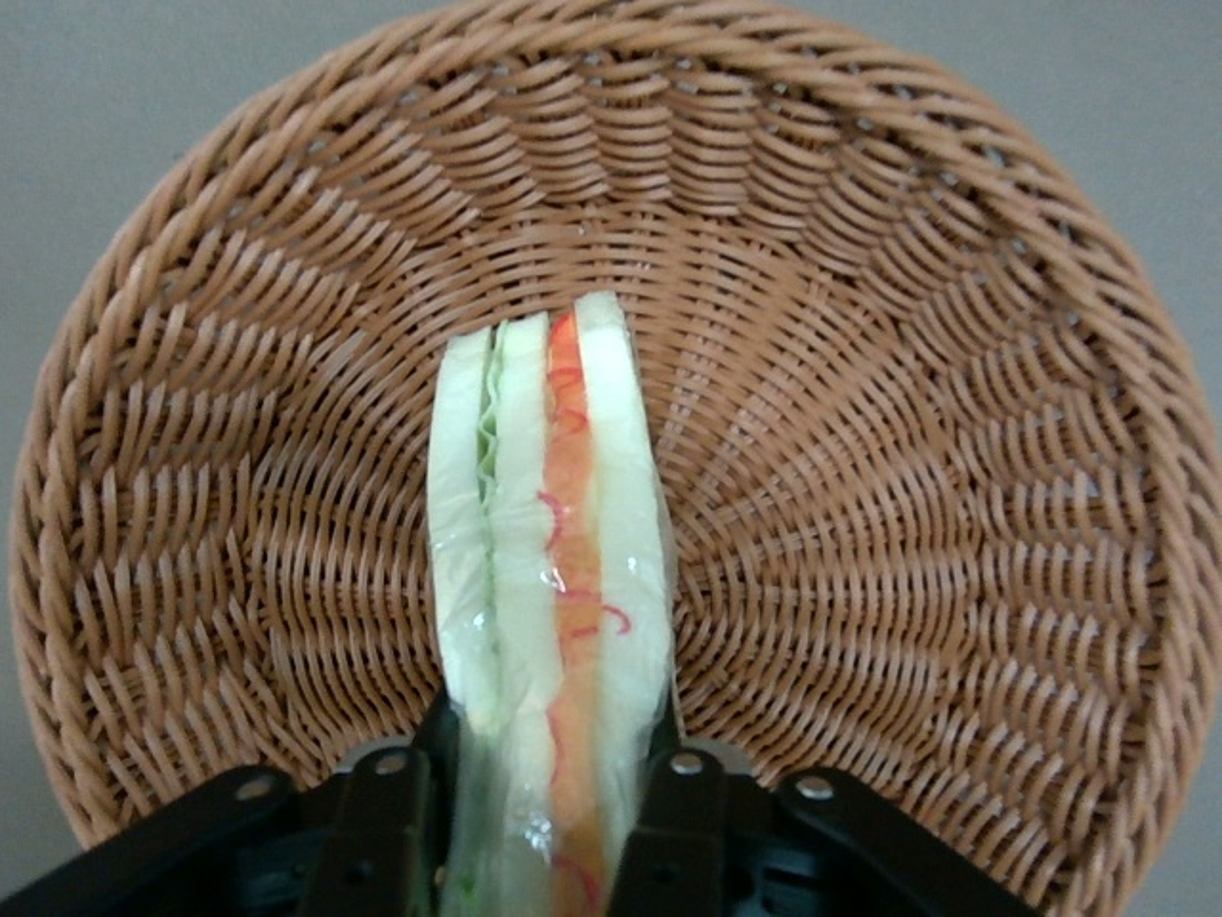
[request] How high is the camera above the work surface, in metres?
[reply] 0.226
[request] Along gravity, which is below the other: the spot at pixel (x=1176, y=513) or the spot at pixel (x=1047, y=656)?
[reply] spot at pixel (x=1047, y=656)
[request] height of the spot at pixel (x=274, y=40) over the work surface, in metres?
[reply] 0.000
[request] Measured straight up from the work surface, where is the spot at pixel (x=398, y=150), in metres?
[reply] 0.039
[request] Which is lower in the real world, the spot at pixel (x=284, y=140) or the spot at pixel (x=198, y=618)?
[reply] spot at pixel (x=198, y=618)
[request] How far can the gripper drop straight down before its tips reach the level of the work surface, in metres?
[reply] 0.072
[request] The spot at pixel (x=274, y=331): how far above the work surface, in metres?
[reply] 0.025
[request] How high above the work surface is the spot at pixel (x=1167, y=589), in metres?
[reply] 0.055
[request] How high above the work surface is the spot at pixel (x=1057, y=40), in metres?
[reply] 0.000
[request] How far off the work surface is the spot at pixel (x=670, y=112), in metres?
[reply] 0.038
